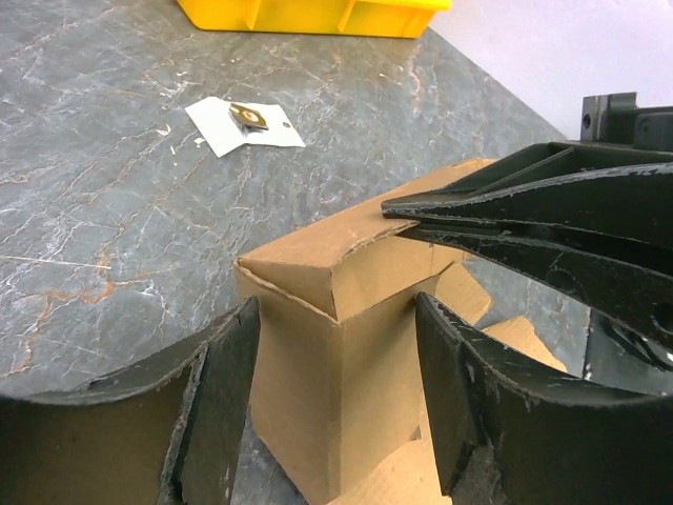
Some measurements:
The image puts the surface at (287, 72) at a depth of 15.8 inches.
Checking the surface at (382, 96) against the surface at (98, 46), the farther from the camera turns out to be the surface at (382, 96).
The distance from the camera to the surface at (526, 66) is 24.8 inches.
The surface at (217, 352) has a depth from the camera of 3.8 inches.
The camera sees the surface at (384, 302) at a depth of 5.6 inches.
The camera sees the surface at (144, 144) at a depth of 11.0 inches.
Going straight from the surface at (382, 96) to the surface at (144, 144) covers 10.6 inches.
